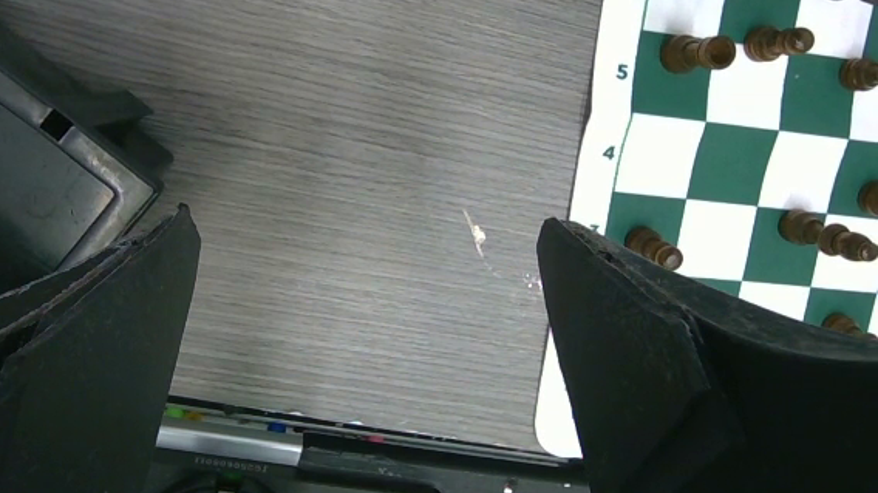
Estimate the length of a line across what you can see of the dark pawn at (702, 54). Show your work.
Actual span ~ 3.2 cm
Endpoints: (660, 54), (735, 54)
Span in pixels = 735 - 660 = 75 px
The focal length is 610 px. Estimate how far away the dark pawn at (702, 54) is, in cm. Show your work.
Distance from the camera = focal length * actual span / span in pixels = 610 * 3.2 / 75 = 26.0 cm
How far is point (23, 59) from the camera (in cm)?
21.5
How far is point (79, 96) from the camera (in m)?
0.19
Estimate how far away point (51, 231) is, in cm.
25.0
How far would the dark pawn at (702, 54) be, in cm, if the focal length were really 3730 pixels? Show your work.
Distance from the camera = focal length * actual span / span in pixels = 3730 * 3.2 / 75 = 159.1 cm
